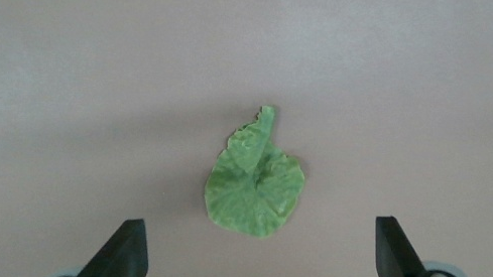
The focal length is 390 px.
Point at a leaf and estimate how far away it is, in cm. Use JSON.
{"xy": [255, 182], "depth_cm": 45.2}
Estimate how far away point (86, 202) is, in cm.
44.6
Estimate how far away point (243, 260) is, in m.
0.452
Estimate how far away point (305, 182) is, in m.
0.452
